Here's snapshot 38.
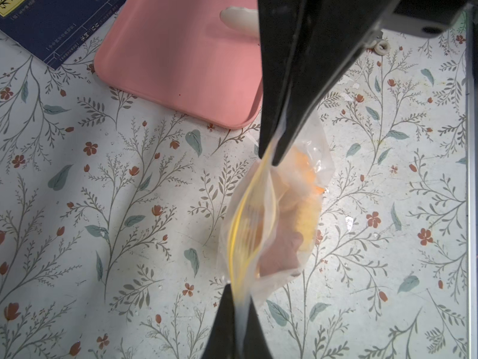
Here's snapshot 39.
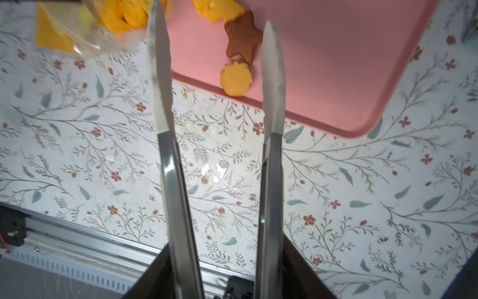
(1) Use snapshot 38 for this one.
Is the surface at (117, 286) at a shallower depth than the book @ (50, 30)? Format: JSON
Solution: {"value": true}
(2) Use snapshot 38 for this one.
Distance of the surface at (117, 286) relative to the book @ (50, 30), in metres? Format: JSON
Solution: {"value_m": 0.317}
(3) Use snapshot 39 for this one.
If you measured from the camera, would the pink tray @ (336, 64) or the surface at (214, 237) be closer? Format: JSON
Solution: {"value": "pink tray @ (336, 64)"}
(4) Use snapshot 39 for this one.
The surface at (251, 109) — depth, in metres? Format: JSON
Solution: {"value_m": 0.240}
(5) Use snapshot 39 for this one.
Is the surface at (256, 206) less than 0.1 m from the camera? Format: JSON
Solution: {"value": false}
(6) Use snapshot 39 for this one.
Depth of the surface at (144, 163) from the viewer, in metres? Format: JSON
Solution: {"value_m": 0.273}
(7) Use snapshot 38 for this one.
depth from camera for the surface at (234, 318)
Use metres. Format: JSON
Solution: {"value_m": 0.072}
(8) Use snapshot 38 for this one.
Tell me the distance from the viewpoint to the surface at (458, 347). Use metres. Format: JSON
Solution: {"value_m": 0.217}
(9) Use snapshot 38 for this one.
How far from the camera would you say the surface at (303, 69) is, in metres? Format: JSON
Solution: {"value_m": 0.079}
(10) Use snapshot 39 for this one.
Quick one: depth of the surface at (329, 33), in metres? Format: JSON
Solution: {"value_m": 0.208}
